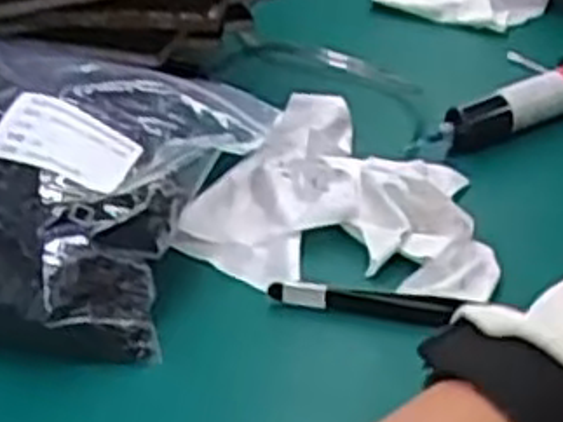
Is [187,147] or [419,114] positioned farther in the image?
[419,114]

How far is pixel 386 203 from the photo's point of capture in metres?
0.517

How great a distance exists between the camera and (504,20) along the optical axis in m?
0.733

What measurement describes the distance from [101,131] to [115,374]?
11.1 cm

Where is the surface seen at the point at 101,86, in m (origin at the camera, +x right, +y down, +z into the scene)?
(-0.082, -0.058, 0.527)

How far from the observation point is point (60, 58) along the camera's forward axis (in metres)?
0.546

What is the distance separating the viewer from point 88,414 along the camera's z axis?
469mm

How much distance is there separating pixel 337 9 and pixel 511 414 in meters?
0.554

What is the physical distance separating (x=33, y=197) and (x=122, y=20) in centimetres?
12.5

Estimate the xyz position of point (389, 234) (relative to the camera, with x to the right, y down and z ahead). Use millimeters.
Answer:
(51, 11, 513)

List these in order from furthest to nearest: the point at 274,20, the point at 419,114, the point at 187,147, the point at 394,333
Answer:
1. the point at 274,20
2. the point at 419,114
3. the point at 187,147
4. the point at 394,333

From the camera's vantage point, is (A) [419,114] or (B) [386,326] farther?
(A) [419,114]

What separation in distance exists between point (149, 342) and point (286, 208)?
0.114m

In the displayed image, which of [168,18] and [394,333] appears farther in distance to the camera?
[168,18]

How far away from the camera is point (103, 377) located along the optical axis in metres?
0.468

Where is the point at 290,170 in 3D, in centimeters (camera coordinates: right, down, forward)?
(0.5, -2.1, 56.5)

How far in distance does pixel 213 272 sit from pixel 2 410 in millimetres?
109

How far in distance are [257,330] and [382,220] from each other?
8.3 centimetres

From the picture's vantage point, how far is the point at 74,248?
1.504 ft

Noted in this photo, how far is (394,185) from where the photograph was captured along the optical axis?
518 millimetres

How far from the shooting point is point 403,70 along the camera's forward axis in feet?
2.535

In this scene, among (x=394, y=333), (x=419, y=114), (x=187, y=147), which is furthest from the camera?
(x=419, y=114)

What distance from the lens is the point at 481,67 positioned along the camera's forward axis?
745 mm
